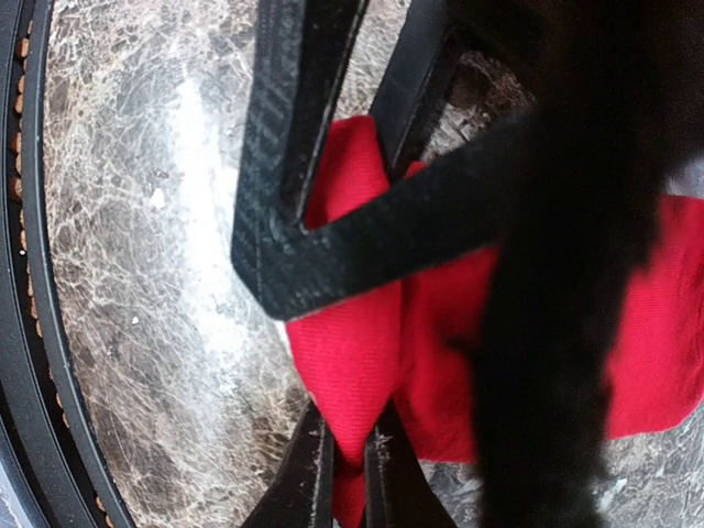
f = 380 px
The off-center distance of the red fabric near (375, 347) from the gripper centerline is 0.2 in to the right.
